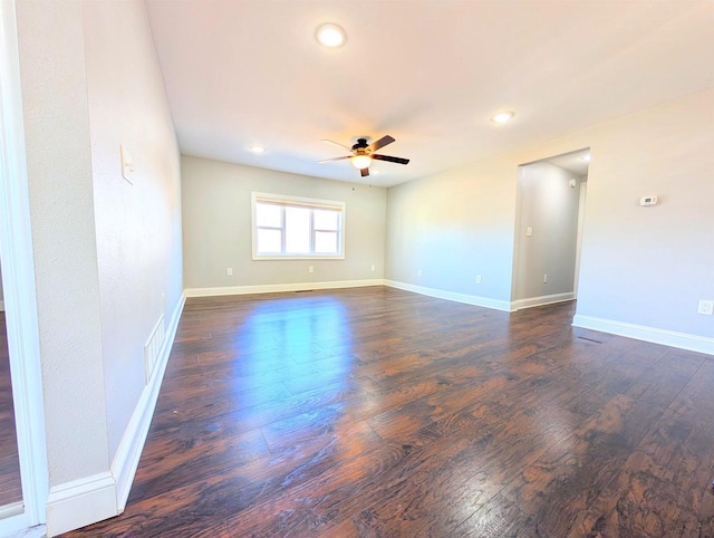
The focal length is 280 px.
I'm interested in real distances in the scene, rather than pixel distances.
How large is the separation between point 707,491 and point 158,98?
3902 mm

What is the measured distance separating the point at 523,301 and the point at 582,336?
1.41m

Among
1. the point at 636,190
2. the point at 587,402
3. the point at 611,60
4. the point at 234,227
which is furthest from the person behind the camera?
the point at 234,227

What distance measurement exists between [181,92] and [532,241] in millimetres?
4967

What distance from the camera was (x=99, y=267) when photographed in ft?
2.95

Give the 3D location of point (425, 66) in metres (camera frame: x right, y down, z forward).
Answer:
(0.53, -1.56, 2.14)

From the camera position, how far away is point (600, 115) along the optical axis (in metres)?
2.93

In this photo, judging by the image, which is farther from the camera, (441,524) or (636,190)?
(636,190)

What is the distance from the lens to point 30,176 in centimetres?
78

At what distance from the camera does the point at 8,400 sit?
1485 millimetres

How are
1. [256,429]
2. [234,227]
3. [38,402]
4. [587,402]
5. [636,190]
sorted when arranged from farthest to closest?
[234,227]
[636,190]
[587,402]
[256,429]
[38,402]

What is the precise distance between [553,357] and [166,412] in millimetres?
2903

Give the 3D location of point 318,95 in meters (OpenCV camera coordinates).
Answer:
(-0.36, -1.62, 2.59)

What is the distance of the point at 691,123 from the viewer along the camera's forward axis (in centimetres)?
256

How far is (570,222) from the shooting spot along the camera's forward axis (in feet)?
16.5

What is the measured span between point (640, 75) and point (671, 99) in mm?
790

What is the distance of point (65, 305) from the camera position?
83cm

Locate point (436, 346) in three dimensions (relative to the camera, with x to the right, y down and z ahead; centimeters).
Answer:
(76, 74, 265)

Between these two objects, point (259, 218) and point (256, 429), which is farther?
point (259, 218)

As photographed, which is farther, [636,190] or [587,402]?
[636,190]

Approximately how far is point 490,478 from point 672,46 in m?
3.01

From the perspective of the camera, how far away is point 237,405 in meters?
1.61

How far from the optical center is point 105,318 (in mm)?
932
